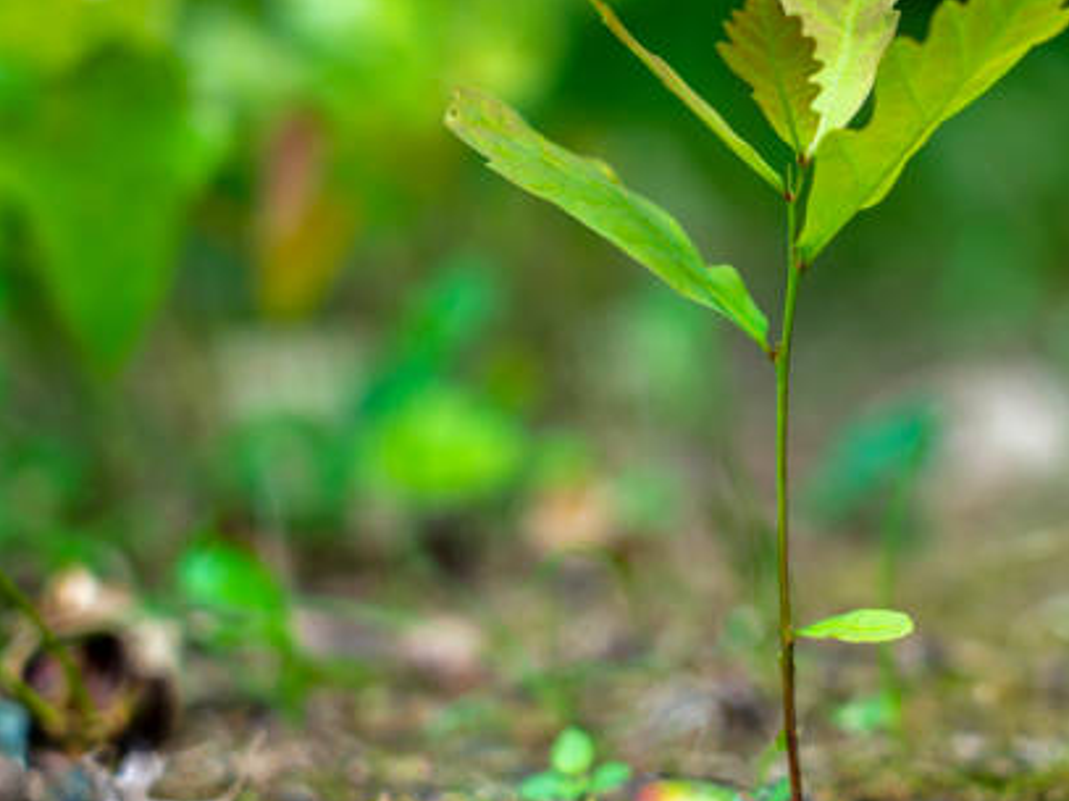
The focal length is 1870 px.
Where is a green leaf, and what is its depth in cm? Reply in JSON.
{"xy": [602, 206], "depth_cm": 29.1}
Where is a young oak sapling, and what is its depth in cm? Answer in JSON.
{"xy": [818, 135], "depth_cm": 29.3}
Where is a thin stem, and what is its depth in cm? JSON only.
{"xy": [784, 523], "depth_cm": 29.9}
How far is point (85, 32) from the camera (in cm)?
44.3
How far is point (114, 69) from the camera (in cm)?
43.0
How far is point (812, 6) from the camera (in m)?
0.289
